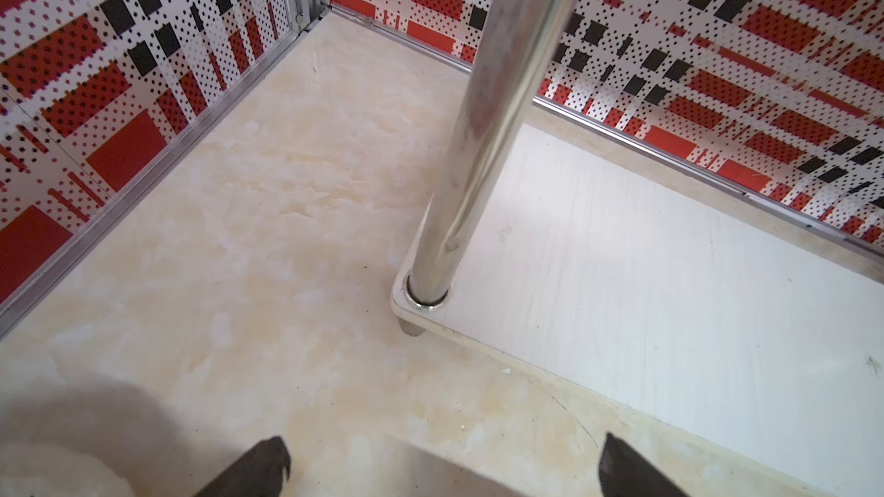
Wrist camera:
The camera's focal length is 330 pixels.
<question>Gripper-to-chrome leg at x=533, y=4 alignment offset, please. Roughly is fine. Write numbers in words.</question>
<answer>Twenty millimetres to the right, one hundred three millimetres up.</answer>
<question>Report the distance the chrome leg at x=533, y=4 lies ahead of the fingertips along the gripper's heading. Roughly is fine. Write numbers in words.</question>
<answer>Twenty-one millimetres.</answer>
